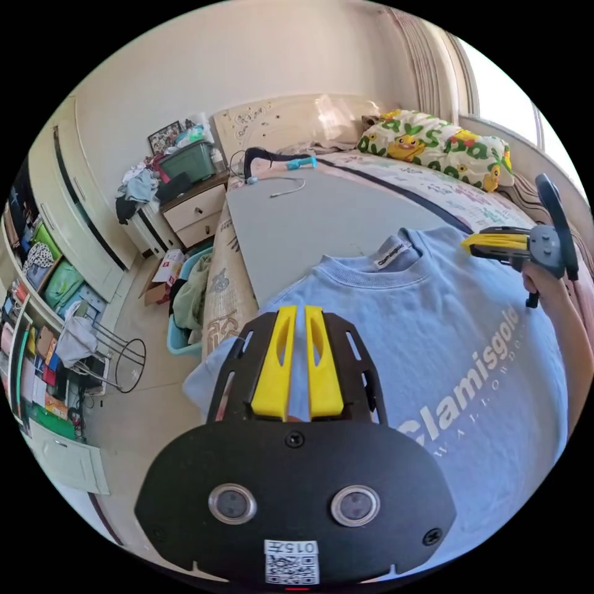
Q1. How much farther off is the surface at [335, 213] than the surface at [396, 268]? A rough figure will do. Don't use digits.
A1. one hundred seventy-two millimetres

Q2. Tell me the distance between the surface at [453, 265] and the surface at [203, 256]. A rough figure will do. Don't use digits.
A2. one thousand sixteen millimetres

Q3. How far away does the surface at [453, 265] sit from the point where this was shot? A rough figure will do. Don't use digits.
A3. two hundred fifty-three millimetres

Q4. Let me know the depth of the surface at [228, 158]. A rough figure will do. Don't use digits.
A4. one thousand three hundred twenty-four millimetres

